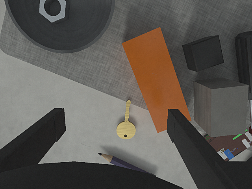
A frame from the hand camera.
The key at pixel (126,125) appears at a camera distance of 22 cm.
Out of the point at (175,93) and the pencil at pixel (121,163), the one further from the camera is the pencil at pixel (121,163).
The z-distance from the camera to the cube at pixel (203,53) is 18 cm.
